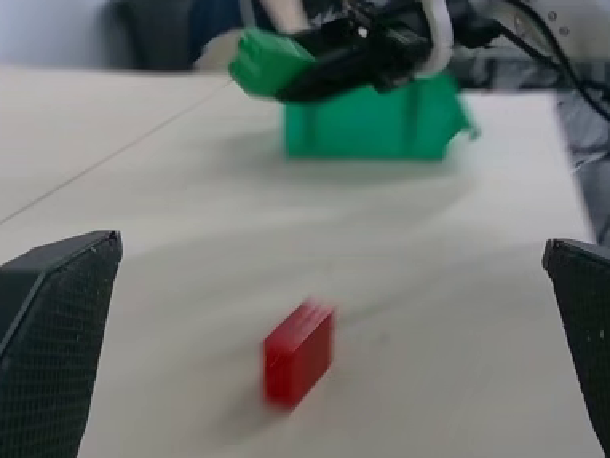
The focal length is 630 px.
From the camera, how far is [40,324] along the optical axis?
0.230 ft

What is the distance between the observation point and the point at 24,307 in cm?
7.0

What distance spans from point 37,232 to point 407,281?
0.835 ft

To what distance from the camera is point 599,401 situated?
0.291 feet

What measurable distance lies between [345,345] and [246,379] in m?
0.055

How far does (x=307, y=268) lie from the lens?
39.1 centimetres

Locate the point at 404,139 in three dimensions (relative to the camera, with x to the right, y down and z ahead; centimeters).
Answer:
(8.6, -7.8, 54.7)

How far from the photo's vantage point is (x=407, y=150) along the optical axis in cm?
55.3

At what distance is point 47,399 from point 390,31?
1.251ft

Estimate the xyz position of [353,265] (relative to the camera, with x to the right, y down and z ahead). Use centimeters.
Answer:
(3.0, 2.3, 39.3)

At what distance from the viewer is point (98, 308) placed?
9.1cm

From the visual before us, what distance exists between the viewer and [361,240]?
423mm

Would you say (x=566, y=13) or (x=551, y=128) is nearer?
(x=566, y=13)

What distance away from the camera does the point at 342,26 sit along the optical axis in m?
0.433

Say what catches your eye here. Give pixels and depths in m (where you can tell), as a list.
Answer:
- bin [377, 131]
- held block [275, 59]: 0.411 m

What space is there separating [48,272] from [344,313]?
0.279 meters
